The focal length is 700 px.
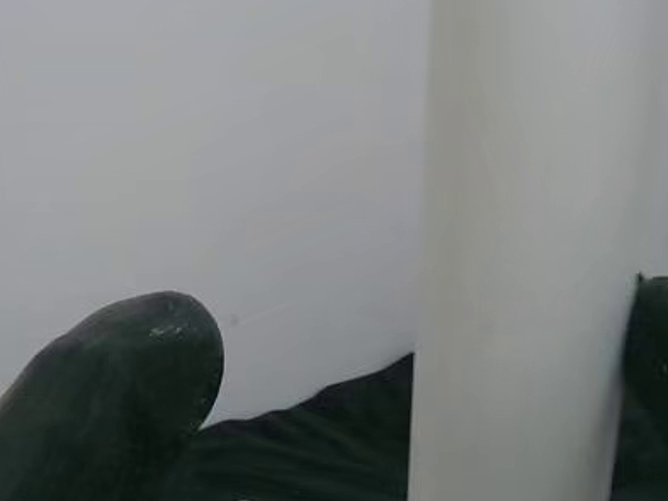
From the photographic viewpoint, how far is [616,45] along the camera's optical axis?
0.083m

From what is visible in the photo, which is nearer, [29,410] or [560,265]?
[29,410]

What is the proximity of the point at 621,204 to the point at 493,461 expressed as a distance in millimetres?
37

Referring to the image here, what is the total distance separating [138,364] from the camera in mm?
76

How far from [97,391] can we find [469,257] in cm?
4.7

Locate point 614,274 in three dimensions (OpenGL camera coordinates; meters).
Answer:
(0.036, -0.003, -0.088)

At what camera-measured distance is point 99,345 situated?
7.5cm

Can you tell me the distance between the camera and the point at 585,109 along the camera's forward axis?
0.273ft

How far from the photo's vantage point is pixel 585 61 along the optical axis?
0.082 m

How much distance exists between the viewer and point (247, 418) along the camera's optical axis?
0.631m

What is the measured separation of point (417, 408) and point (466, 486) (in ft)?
0.042

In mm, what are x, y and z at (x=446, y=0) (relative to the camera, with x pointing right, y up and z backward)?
(14, 31, -87)

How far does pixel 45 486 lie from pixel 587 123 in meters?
0.070

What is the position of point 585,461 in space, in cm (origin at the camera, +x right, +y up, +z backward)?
(3.4, -2.8, -9.0)

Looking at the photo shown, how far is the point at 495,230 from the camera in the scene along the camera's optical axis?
3.37 inches

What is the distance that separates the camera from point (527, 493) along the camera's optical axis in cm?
8.8

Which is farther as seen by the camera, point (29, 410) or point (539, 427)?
point (539, 427)

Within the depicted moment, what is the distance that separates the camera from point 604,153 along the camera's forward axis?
85mm

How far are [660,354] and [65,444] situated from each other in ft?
0.225

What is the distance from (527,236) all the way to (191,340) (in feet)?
0.144
